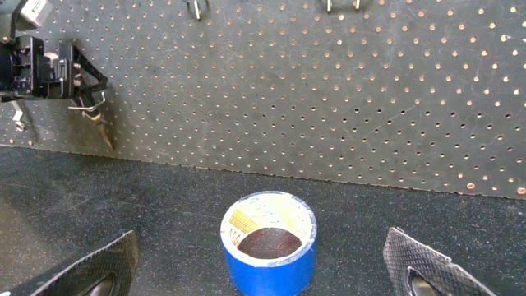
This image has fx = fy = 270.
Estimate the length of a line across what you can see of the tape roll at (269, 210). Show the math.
Actual span ≈ 8.1 cm
Edge pixels: (223, 243), (316, 243)
Span in the image = 316 - 223 = 93 px
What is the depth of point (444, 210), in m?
0.317
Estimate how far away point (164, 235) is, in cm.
31.1
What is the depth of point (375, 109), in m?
0.322
